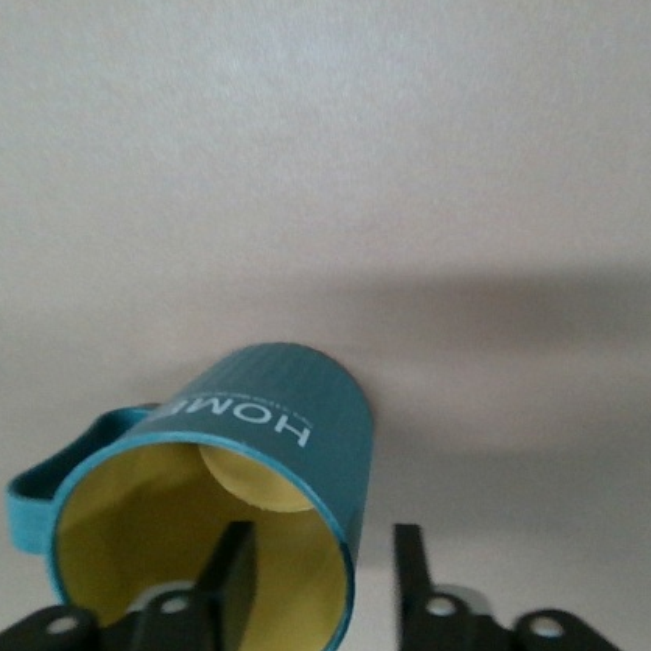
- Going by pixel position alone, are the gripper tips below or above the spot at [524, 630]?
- Above
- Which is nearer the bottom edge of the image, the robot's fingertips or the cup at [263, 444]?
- The robot's fingertips
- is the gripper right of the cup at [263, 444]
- Yes
